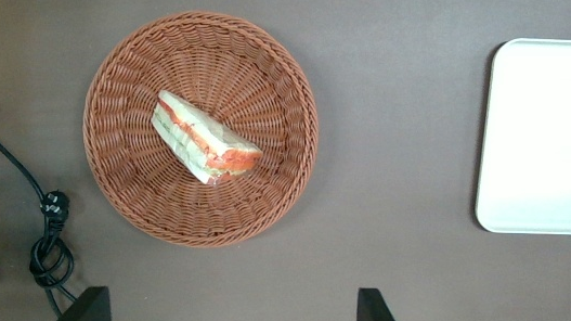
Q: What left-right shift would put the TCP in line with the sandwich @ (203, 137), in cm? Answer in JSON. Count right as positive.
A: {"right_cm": -5.9}
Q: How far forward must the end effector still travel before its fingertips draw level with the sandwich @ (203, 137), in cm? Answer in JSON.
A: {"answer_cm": 31.3}
